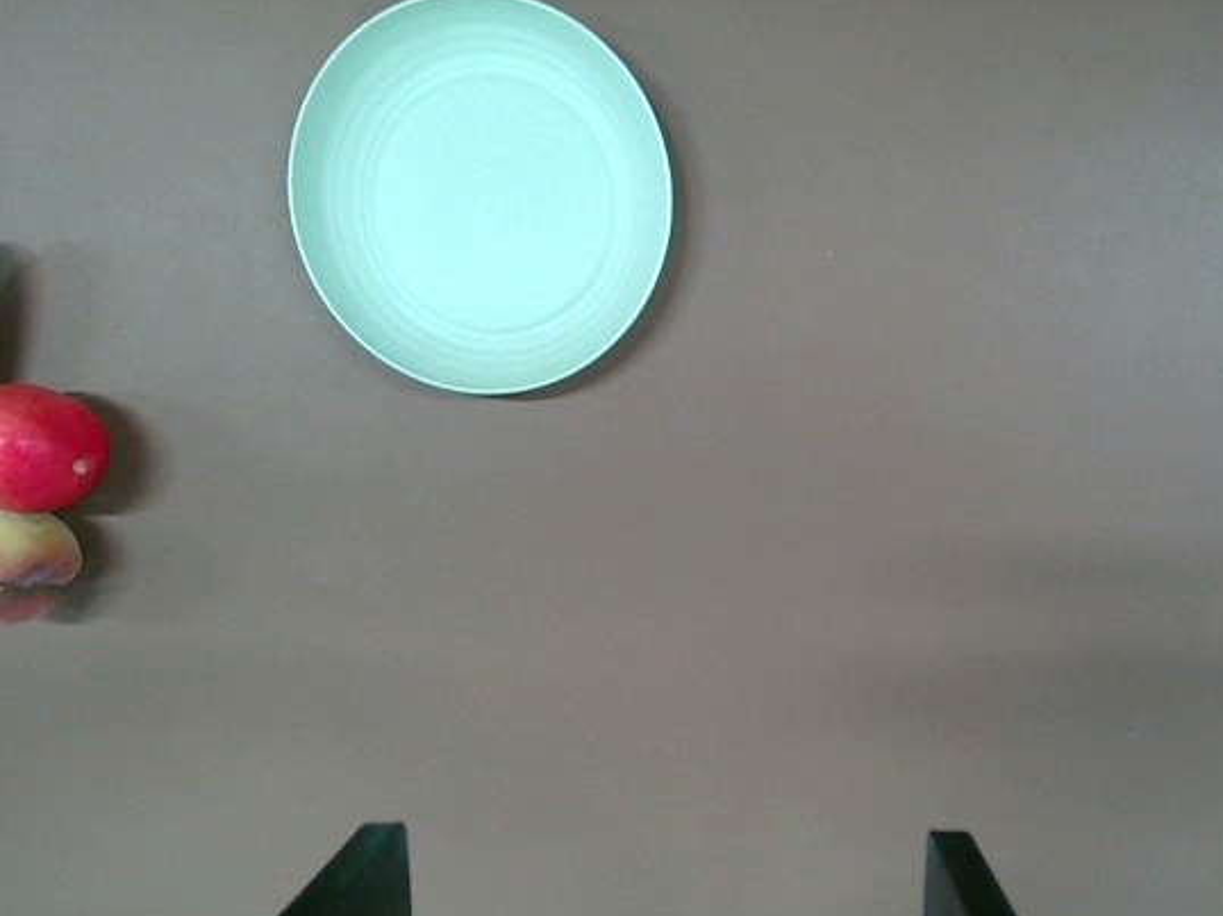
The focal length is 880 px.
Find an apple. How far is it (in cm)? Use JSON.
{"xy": [53, 437], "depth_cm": 52.0}
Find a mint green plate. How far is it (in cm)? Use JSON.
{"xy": [483, 171], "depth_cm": 53.2}
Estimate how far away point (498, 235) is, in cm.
53.9
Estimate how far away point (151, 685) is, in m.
0.605
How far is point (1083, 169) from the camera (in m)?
0.524
